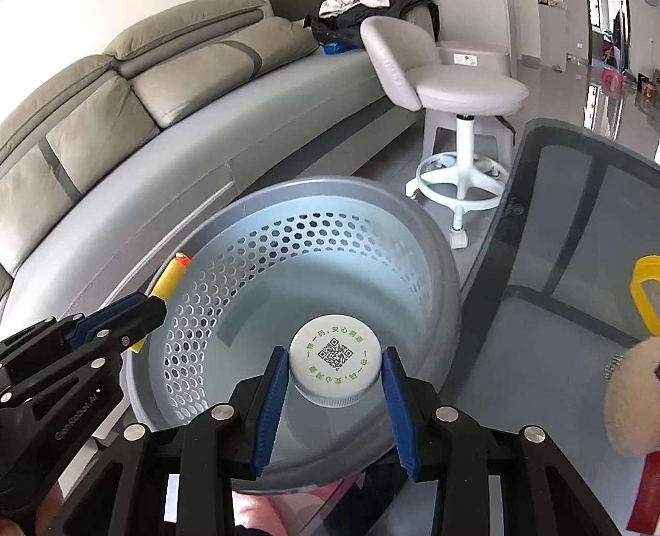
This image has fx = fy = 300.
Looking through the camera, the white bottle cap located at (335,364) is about 11.3 centimetres away.
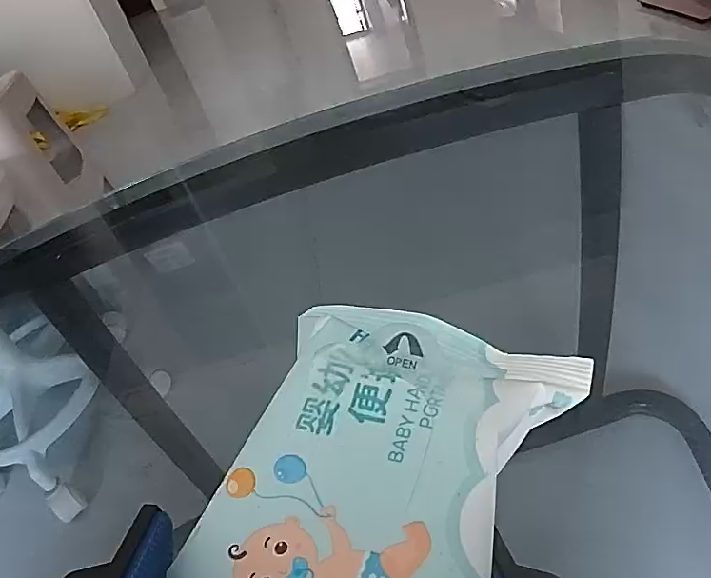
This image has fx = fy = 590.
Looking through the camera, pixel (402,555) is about 9.1 centimetres away.
